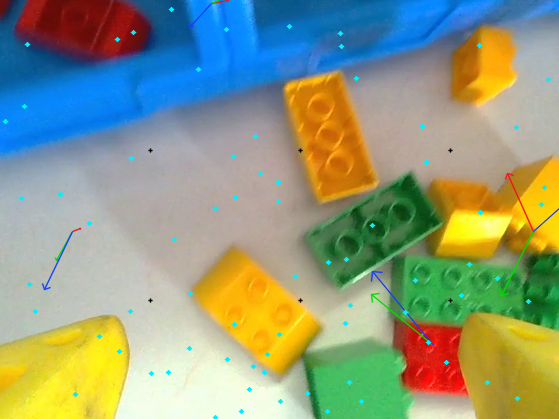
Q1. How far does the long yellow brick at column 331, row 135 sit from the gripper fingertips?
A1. 0.141 m

